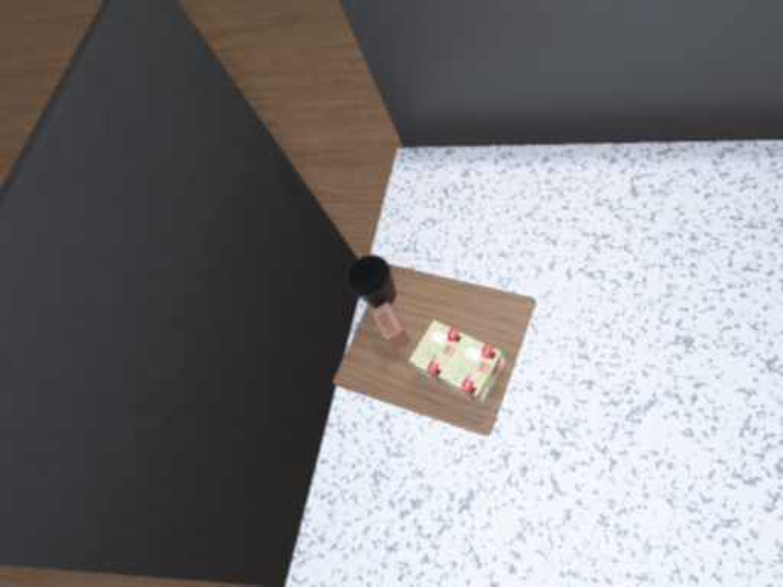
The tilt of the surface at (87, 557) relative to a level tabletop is 90°.
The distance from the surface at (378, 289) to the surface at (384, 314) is 8.7 centimeters.
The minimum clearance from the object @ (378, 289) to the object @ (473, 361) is 10.3 centimeters.
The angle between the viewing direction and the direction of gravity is 32°.
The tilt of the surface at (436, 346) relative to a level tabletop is 0°.
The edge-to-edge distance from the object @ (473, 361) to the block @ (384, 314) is 3.9 centimeters.
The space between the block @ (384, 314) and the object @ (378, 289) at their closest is 1.3 centimeters.
